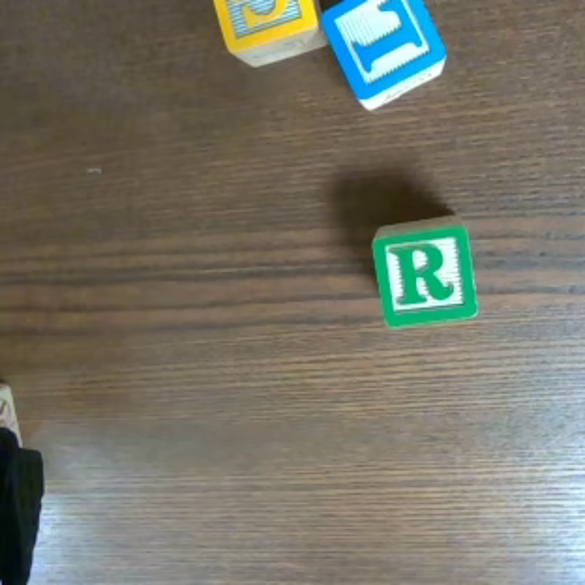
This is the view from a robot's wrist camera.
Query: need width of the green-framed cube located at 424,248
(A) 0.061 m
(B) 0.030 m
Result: (B)
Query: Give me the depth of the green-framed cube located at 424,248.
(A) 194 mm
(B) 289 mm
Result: (A)
